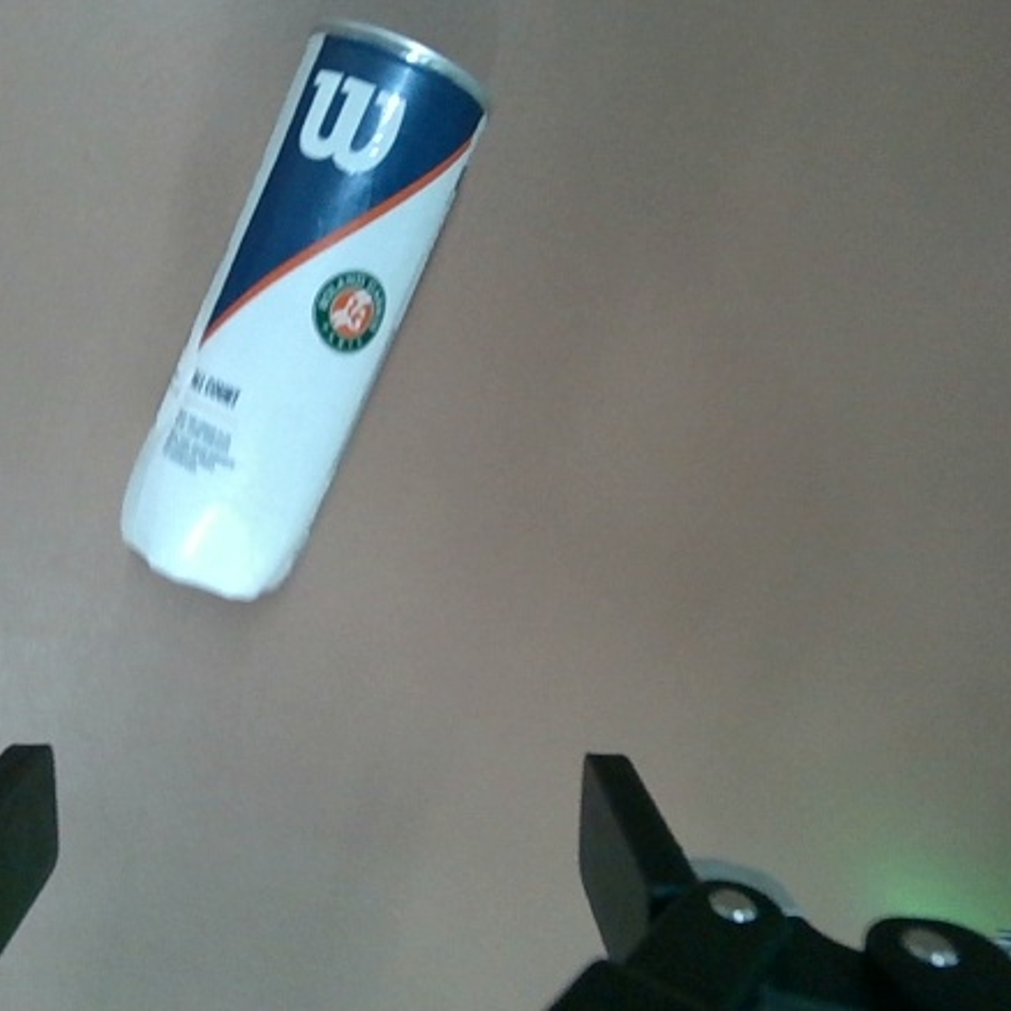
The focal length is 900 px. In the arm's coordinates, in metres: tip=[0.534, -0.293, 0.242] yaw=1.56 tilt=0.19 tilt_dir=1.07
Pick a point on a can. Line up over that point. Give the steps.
Can: at (382, 121)
Going straight down, the gripper lands at: (268, 545)
Gap right in the image ≈ 0.045 m
Gap up in the image ≈ 0.155 m
Image right, in the arm's axes = (cos(yaw), sin(yaw)) = (cos(1.56), sin(1.56)) = (0.011, 1.000)
Image up, in the arm's axes = (-sin(yaw), cos(yaw)) = (-1.000, 0.011)
Move = gap right · image right + gap up · image up = 0.045 · (0.011, 1.000) + 0.155 · (-1.000, 0.011) = (-0.155, 0.047) m
New position = tip + move = (0.534, -0.293) + (-0.155, 0.047) = (0.379, -0.246) m
Distance to move = √((-0.155)² + 0.047²) = 0.162 m
Lined up before the move (within 0.02 m)? 0.162 ≥ 0.02, so no
